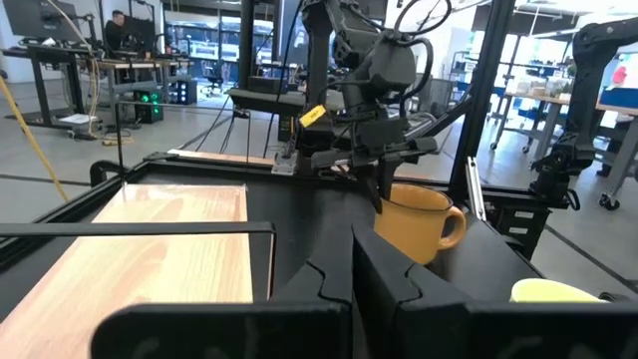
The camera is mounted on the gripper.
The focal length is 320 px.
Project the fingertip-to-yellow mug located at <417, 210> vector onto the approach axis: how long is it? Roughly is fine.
11 in

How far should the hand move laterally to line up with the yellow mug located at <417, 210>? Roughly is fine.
Right 4 in

